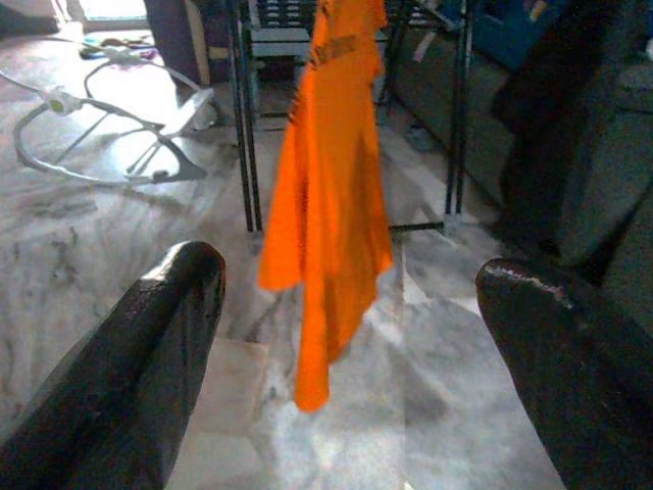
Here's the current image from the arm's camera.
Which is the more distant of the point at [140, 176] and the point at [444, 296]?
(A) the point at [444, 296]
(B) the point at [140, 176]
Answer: (B)
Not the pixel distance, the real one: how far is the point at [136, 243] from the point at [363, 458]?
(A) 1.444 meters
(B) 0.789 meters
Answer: (B)
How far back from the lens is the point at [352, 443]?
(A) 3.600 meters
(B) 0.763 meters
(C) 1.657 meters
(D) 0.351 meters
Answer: (B)
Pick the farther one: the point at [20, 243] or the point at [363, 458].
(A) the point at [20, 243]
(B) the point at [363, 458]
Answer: (A)
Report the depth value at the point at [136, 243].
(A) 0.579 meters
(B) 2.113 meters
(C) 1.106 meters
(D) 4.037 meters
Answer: (C)
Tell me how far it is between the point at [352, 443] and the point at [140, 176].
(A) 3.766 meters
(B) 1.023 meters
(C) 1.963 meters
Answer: (B)
